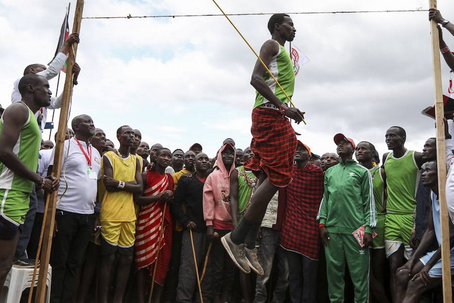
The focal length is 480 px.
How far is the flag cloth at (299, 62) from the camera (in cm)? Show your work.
Opposite edges: (291, 45), (299, 73)
Real size ≈ 32.9 cm
Size in pixels = sqrt((299 - 291)^2 + (73 - 45)^2) = 29 px
Distance from the camera = focal length * real size / size in pixels = 480 * 32.9 / 29 = 544.6 cm
